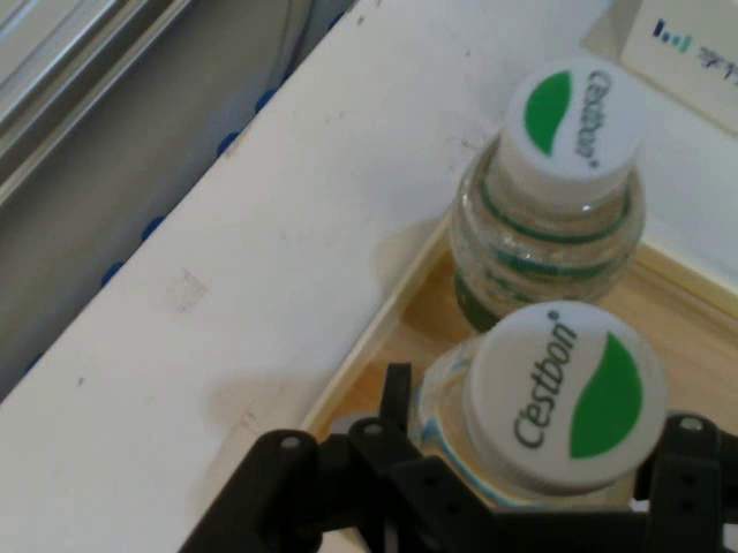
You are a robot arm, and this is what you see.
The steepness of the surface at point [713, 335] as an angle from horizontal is 1°.
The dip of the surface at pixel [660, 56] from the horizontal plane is 89°.
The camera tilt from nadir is 17°.
